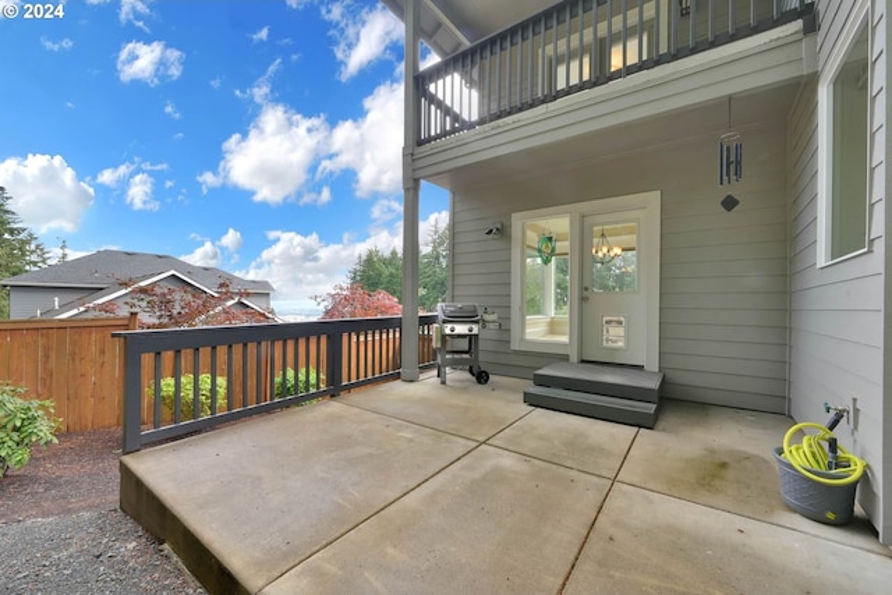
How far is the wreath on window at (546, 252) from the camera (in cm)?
449.8
